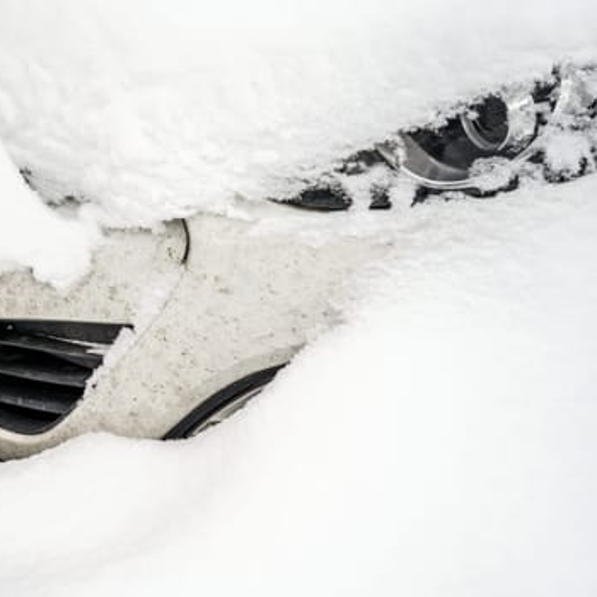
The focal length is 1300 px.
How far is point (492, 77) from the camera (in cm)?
160.7
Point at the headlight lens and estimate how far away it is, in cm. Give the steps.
Location: (468, 140)
Opposite edges: (396, 168), (550, 108)
Size in pixels = sqrt((550 - 396)**2 + (168 - 108)**2) = 165 px
Physical size ~ 20.8 cm
Distance = focal length * physical size / size in pixels = 1300 * 20.8 / 165 = 163.9 cm
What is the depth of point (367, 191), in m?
1.68
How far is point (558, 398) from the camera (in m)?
1.60
